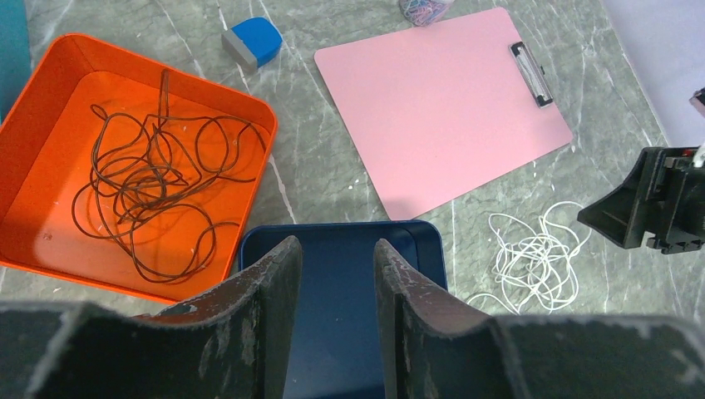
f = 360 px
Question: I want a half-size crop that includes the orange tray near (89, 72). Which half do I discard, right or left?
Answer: Right.

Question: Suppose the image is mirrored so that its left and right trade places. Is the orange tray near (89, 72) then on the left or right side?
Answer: Right.

